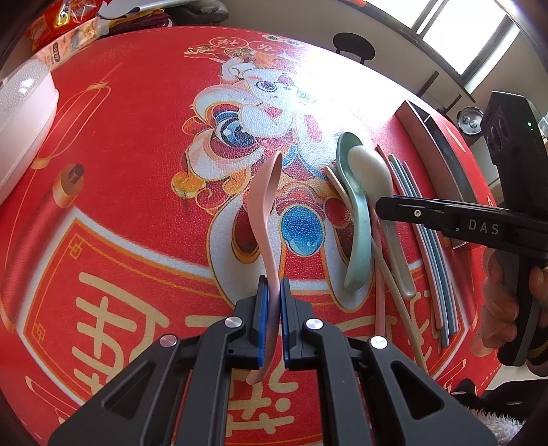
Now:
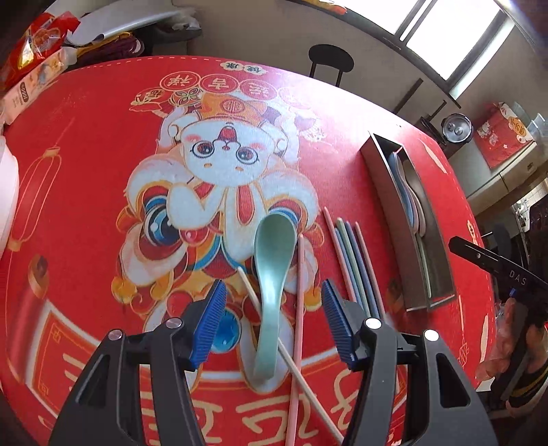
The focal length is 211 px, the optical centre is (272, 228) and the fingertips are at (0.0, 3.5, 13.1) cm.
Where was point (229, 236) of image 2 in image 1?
[304, 148]
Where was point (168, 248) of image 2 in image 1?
[243, 149]
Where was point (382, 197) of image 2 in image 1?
[420, 149]
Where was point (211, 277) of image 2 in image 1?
[291, 178]
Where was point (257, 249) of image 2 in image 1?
[340, 158]
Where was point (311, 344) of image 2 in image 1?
[387, 256]
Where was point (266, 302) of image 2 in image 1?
[358, 201]
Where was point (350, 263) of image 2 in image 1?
[407, 189]
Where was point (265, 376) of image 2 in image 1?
[361, 279]
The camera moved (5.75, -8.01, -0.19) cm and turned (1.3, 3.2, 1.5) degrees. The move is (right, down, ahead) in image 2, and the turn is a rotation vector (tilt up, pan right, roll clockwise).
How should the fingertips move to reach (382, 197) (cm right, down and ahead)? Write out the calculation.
Match in image 1: (420, 149)
Lens distortion: too large to triangulate
Depth ≈ 27.6 cm
Right of the camera ≈ 16.1 cm
Down from the camera ≈ -4.6 cm
Offset = (right, down, depth) - fingertips = (16.1, -4.6, 27.6) - (0.0, 3.5, 13.1) = (16.1, -8.1, 14.5) cm
Between the fingers? no
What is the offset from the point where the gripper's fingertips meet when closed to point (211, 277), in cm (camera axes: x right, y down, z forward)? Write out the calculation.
Match in image 1: (291, 178)
Lens distortion: small
Without the rotation = (291, 178) rotated by (-1.3, -3.2, -1.5) degrees = (278, 183)
Parallax in y = 183 - 277 = -94 px
Pixels from centre = 183 - 228 = -45 px
Depth = (focal length · move down - pixels from centre · move ahead) / parallax = (211 · (-8.01) - (-45) · (-0.19)) / (-94) = (-1690.11 - 8.55) / (-94) = -1698.66 / (-94) = 18.1 cm
Right of the camera ≈ -5.5 cm
Down from the camera ≈ 4.4 cm
Offset = (right, down, depth) - fingertips = (-5.5, 4.4, 18.1) - (0.0, 3.5, 13.1) = (-5.5, 0.9, 5.0) cm
Between the fingers? no
